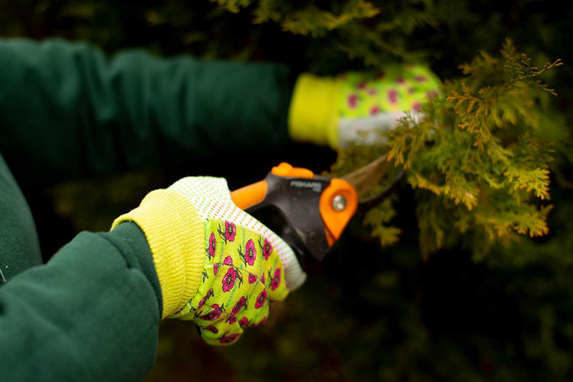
Would you say the gardening glove at (213, 258) is wider than 20 centimetres?

no

Find the distance between the gardening glove at (213, 258) and the yellow knit cuff at (171, 244). Tell me briefly.

Approximately 3.7 centimetres.

How wide is the metal blade at (367, 175), so I know how far to open the claw? Answer in a sentence.

I'd estimate 1.9 centimetres.

would the pruning shears be more than 3.8 centimetres across

yes

At what distance from the camera does the pruning shears appear? Tell me briefly.

Depth: 56.0 centimetres.

how wide would u say the yellow knit cuff at (171, 244) is
Tell me briefly.

Around 8.7 centimetres across.

Could you figure out which of the yellow knit cuff at (171, 244) and the metal blade at (367, 175) is farther away? Tell me briefly.

the metal blade

